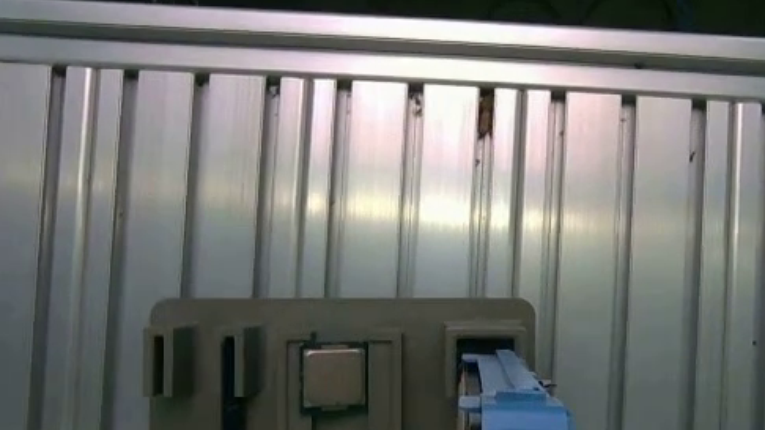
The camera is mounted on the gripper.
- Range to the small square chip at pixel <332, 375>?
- About 327 millimeters
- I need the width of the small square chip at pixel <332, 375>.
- About 32 millimeters
